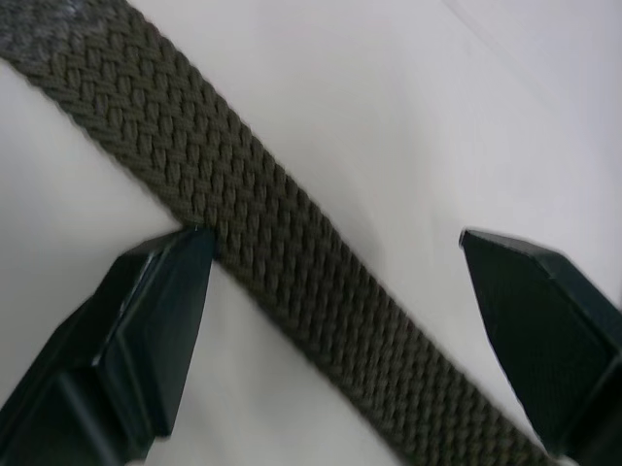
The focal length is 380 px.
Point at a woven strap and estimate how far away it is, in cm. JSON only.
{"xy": [91, 52], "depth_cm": 8.2}
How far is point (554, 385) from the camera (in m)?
0.065
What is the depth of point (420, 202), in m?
0.121
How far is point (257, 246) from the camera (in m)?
0.097
